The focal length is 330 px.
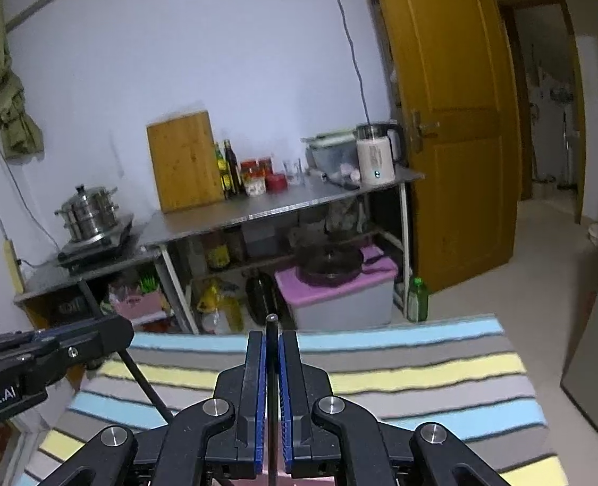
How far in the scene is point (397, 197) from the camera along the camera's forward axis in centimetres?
146.2

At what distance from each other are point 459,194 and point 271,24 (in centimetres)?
126.3

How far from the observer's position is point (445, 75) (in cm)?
129.5

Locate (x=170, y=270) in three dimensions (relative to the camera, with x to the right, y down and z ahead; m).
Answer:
(-0.488, 0.104, 1.181)

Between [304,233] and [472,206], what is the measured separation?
0.925 meters

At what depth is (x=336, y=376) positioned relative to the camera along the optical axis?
18.04 inches

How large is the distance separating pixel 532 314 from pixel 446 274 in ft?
1.821

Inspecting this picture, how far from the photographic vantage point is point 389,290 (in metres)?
1.453

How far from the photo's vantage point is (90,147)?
132.5 cm

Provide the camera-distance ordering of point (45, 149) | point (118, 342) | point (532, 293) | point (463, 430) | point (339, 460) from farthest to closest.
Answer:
point (532, 293)
point (45, 149)
point (463, 430)
point (118, 342)
point (339, 460)

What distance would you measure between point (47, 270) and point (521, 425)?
5.514 feet

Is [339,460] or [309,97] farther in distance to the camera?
[309,97]

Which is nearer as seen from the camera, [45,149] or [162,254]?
[162,254]

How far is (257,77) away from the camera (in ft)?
4.711

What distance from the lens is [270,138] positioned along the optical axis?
1546 millimetres

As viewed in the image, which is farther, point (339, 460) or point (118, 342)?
point (118, 342)

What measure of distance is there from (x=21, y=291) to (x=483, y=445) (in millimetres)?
1574

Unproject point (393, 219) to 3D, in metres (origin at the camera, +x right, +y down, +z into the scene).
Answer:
(0.465, -0.118, 1.560)

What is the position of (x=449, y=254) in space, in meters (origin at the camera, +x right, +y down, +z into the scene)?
(0.816, 0.053, 1.636)

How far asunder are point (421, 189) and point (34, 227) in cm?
190.8

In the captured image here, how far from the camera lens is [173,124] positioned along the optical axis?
1.383 m

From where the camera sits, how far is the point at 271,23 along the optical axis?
4.439 feet

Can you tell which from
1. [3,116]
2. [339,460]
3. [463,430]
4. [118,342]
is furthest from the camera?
[3,116]
